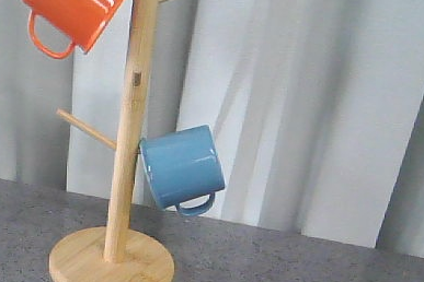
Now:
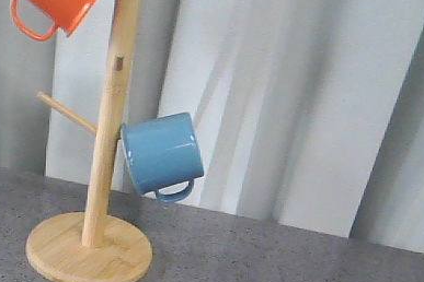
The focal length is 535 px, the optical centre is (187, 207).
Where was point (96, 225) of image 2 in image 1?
[118, 240]
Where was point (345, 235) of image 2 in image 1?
[371, 246]
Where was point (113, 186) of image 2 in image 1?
[134, 200]
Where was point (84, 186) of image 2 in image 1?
[105, 200]
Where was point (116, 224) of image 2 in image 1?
[138, 238]
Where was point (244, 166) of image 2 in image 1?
[266, 177]
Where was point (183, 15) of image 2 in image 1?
[201, 28]
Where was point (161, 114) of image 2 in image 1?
[180, 127]
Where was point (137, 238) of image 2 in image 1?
[159, 253]
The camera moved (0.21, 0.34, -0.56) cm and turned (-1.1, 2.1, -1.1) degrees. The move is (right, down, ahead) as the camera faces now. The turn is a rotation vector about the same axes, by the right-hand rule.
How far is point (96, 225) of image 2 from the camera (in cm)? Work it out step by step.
Same point in image 1: (118, 240)
Lens distortion: small
Without the rotation = (118, 240) rotated by (1.1, -2.1, 1.1) degrees = (98, 228)
Parallax in y = 228 - 225 = 3 px, too small to triangulate
Estimated depth: about 55.4 cm
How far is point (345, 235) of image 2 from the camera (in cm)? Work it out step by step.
Same point in image 1: (371, 246)
Lens distortion: small
Without the rotation = (371, 246) rotated by (1.1, -2.1, 1.1) degrees = (348, 239)
Parallax in y = 239 - 235 = 4 px, too small to triangulate
Estimated depth: about 71.5 cm
